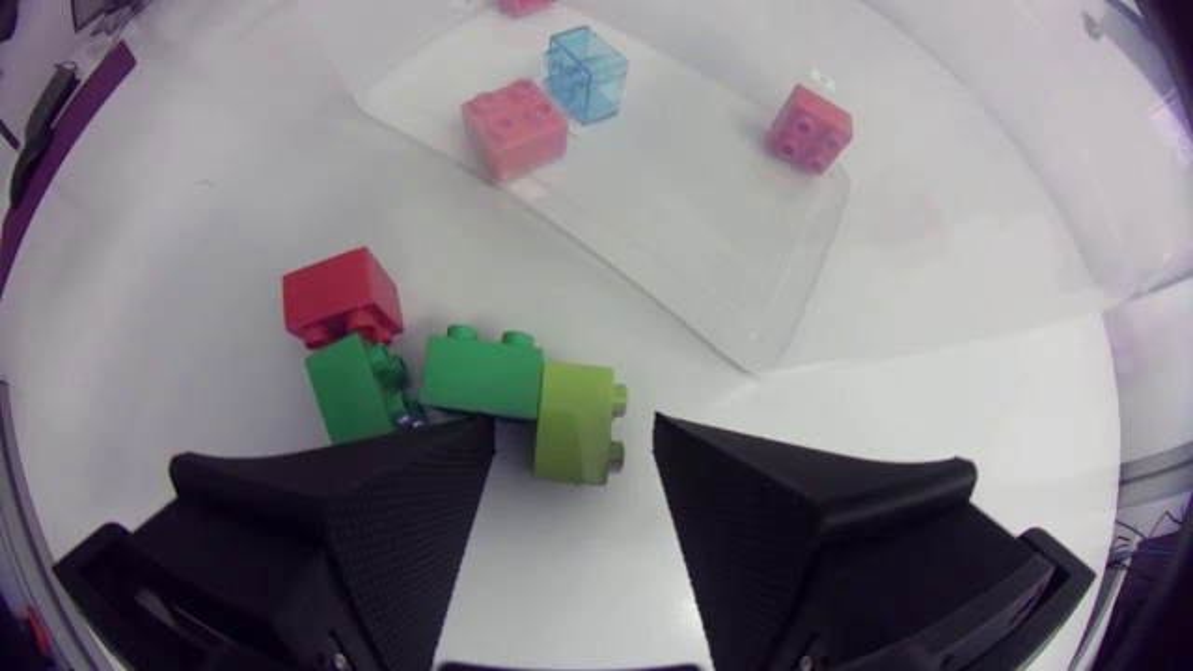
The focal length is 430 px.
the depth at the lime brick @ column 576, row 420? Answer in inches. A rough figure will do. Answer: 4 in.
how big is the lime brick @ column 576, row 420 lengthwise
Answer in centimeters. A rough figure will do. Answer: 3 cm.
